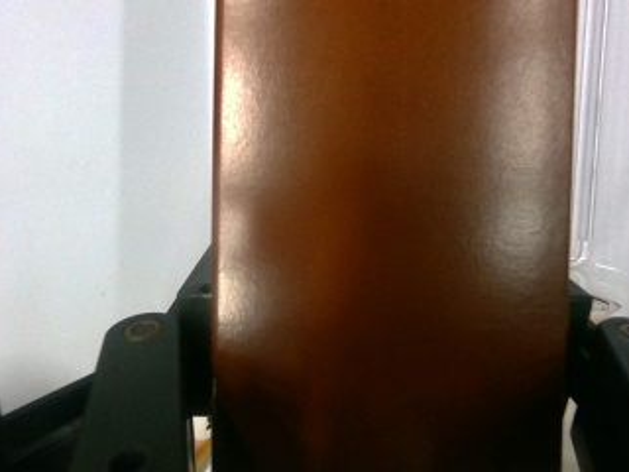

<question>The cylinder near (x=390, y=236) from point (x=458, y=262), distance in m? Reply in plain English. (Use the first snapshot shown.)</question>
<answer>As the crow flies, the cylinder near (x=390, y=236) to point (x=458, y=262) is 0.012 meters.</answer>
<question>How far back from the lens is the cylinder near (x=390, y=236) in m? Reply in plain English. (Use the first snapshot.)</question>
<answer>The distance from the camera to the cylinder near (x=390, y=236) is 0.068 meters.</answer>
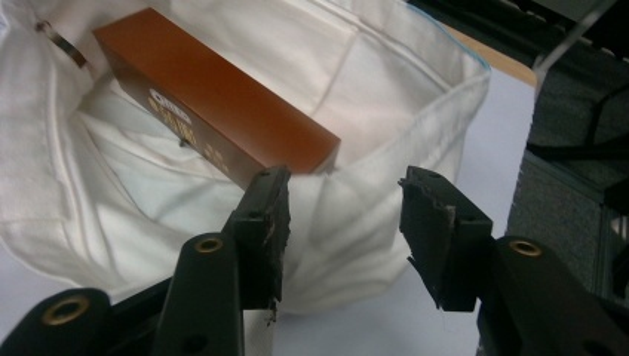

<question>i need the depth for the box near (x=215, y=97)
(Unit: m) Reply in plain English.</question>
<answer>The box near (x=215, y=97) has a depth from the camera of 0.207 meters.</answer>
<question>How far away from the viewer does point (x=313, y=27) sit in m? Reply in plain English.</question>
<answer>Seen from the camera, point (x=313, y=27) lies at a depth of 0.276 meters.</answer>
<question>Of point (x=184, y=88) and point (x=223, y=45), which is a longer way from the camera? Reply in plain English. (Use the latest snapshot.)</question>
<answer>Comparing point (x=223, y=45) and point (x=184, y=88), the more distant object is point (x=223, y=45).</answer>
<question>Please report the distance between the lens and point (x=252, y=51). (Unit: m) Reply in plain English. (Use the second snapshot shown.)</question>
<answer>In camera coordinates, point (x=252, y=51) has a depth of 0.292 meters.</answer>
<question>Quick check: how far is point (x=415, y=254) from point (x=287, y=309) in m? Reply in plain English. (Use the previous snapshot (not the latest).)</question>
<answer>The estimated distance from point (x=287, y=309) to point (x=415, y=254) is 0.022 meters.</answer>
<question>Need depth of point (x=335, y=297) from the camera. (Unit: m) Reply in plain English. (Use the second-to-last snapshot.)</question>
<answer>Point (x=335, y=297) lies at roughly 0.069 meters from the camera.</answer>
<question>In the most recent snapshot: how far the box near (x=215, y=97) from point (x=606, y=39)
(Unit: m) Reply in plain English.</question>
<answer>A straight line from the box near (x=215, y=97) to point (x=606, y=39) would be 2.140 meters long.</answer>
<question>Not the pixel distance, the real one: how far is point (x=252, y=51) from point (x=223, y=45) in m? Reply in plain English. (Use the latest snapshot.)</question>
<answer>In the real scene, point (x=252, y=51) and point (x=223, y=45) are separated by 0.030 meters, point to point.</answer>
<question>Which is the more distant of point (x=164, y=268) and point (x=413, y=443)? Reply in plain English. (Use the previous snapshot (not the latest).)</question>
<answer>Seen from the camera, of point (x=164, y=268) and point (x=413, y=443) the further one is point (x=164, y=268).</answer>
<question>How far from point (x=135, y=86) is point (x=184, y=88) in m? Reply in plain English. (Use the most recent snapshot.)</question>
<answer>The distance of point (x=184, y=88) from point (x=135, y=86) is about 0.058 meters.</answer>
